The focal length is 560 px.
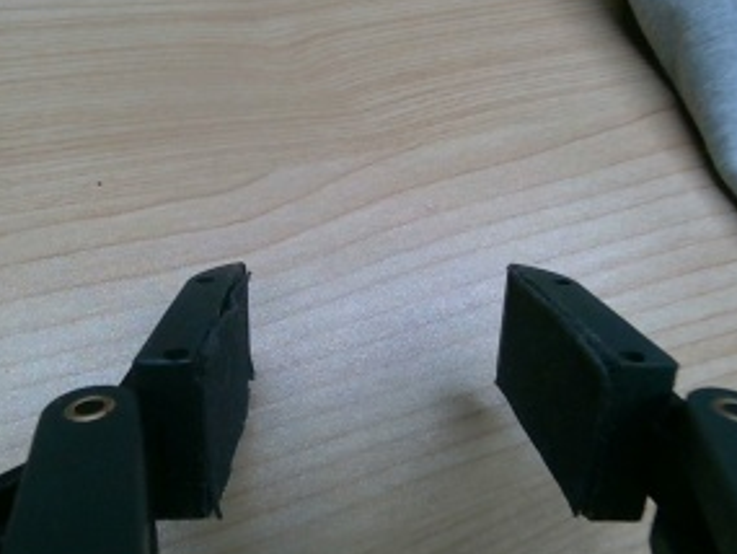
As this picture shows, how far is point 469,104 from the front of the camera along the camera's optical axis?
16.3 cm

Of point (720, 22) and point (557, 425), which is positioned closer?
point (557, 425)

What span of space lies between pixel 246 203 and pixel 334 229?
0.022 metres

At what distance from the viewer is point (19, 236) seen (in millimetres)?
120

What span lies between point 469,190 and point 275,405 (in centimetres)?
7.4

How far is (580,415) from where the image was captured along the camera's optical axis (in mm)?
75

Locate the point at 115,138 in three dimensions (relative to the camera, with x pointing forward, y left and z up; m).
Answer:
(0.138, 0.065, 0.035)

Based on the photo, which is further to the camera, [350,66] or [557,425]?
[350,66]

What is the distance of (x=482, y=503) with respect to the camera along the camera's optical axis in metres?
0.105

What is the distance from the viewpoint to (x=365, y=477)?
104 millimetres

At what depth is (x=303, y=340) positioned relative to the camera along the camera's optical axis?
0.383ft

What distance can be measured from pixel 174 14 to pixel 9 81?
5.3 centimetres

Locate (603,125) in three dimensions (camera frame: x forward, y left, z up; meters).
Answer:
(0.166, -0.067, 0.043)

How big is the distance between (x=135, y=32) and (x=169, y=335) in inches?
5.02

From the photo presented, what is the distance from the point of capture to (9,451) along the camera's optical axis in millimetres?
96

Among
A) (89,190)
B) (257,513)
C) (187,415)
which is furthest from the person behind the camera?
(89,190)

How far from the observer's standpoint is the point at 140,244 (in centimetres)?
12.3

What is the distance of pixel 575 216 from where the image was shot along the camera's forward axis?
0.146 m

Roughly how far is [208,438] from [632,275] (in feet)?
0.358

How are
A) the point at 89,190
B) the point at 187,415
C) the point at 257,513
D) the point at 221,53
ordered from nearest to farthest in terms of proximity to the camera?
the point at 187,415, the point at 257,513, the point at 89,190, the point at 221,53

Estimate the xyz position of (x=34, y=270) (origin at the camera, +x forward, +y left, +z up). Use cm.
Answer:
(11.6, 7.3, 0.1)

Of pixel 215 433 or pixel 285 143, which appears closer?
pixel 215 433

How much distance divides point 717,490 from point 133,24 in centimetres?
17.8
